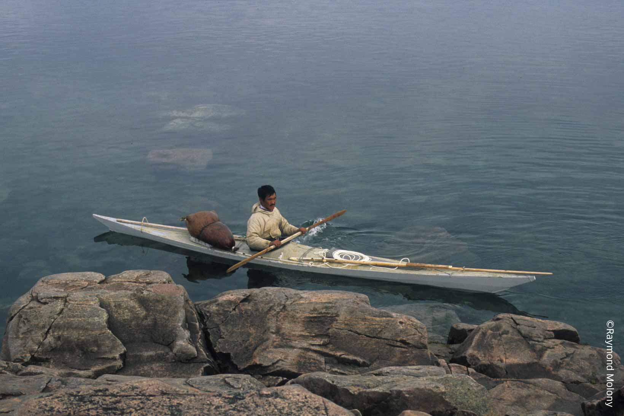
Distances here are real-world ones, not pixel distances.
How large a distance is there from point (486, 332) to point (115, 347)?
5558 millimetres

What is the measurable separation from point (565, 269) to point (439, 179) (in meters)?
5.82

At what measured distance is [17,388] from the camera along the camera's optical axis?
20.8 feet

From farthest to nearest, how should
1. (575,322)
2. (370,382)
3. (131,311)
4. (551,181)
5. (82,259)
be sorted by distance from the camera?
1. (551,181)
2. (82,259)
3. (575,322)
4. (131,311)
5. (370,382)

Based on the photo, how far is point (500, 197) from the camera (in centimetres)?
1697

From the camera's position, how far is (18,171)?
20250mm

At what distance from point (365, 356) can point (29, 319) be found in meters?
4.85

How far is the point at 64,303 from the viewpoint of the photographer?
28.3 feet

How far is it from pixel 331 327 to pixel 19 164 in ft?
53.6

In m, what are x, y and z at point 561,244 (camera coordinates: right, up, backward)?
(6.09, -0.88, -14.36)

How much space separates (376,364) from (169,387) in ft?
10.9

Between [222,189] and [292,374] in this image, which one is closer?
[292,374]

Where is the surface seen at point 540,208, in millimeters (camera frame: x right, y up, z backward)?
(6274, -21, -16188)

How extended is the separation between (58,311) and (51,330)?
32 centimetres

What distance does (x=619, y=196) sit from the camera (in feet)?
54.4

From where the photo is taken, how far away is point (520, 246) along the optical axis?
14359 millimetres

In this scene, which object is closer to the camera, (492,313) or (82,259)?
(492,313)

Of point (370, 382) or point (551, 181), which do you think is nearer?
point (370, 382)

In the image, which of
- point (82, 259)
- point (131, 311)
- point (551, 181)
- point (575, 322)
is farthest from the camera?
point (551, 181)

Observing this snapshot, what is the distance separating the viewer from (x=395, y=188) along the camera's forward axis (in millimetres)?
18078

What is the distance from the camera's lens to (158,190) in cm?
1866

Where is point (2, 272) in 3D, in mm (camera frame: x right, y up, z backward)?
(-7481, -1565, -14242)

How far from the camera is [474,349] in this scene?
8984 millimetres
